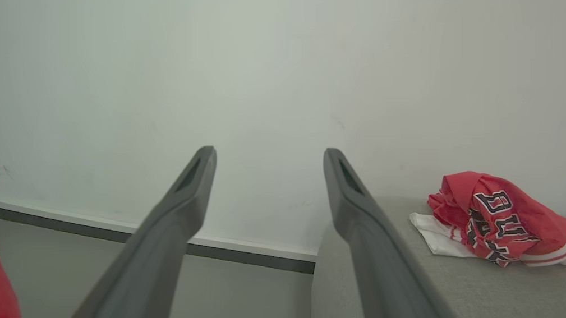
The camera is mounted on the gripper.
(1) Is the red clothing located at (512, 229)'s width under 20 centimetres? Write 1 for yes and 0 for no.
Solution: 1
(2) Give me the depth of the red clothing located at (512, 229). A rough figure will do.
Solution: ~0.31 metres
